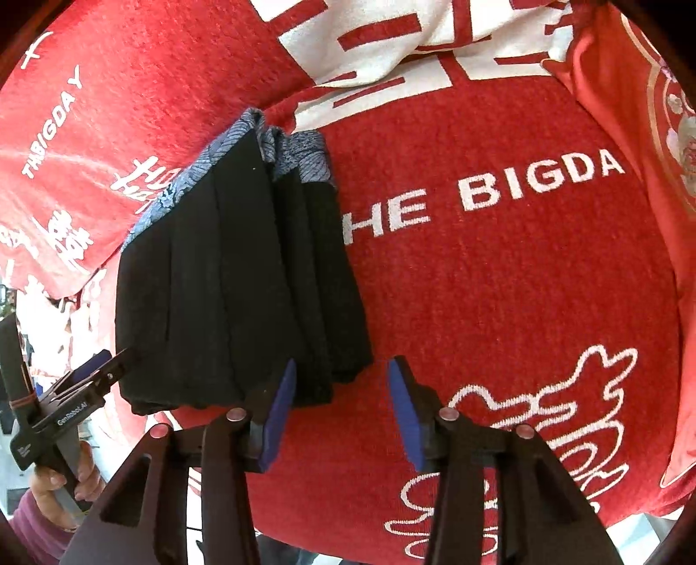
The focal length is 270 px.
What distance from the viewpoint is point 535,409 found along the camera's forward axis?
11.9 centimetres

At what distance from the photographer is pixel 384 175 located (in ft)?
0.609

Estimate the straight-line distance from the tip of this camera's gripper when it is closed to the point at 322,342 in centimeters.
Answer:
1.9

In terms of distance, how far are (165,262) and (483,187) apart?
251 millimetres

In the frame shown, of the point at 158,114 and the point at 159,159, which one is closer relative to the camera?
the point at 158,114

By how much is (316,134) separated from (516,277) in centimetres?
16.9

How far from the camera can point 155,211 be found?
207 millimetres

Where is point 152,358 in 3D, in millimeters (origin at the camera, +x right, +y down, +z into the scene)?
(-162, 54, 185)

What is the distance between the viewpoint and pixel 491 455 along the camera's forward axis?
2.47 inches

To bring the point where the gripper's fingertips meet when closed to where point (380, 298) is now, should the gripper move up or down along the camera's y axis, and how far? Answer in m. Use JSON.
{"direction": "up", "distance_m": 0.034}

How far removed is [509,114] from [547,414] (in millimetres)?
222

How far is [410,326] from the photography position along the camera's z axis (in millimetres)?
161

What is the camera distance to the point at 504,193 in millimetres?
145

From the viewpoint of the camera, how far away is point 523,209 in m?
0.138

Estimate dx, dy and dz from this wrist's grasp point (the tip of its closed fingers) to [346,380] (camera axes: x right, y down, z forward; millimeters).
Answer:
(2, 19, 38)

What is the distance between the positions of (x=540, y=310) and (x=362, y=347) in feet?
0.369

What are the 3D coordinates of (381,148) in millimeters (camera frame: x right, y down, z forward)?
(32, -117, 191)

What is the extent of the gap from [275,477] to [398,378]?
17.8 cm

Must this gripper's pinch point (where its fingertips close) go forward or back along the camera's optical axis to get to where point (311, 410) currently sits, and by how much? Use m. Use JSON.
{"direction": "forward", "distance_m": 0.055}

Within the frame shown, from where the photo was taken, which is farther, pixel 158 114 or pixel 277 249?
pixel 158 114

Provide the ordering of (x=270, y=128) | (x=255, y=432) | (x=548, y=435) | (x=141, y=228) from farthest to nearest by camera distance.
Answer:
1. (x=141, y=228)
2. (x=270, y=128)
3. (x=548, y=435)
4. (x=255, y=432)

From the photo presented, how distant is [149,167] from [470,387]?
0.432 m

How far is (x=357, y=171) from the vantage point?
196mm

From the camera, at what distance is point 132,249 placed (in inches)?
8.54

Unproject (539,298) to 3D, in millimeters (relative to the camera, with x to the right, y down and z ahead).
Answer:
(118, 2, 128)

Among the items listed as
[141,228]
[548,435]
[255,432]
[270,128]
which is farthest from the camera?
[141,228]

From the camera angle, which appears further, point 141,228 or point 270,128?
point 141,228
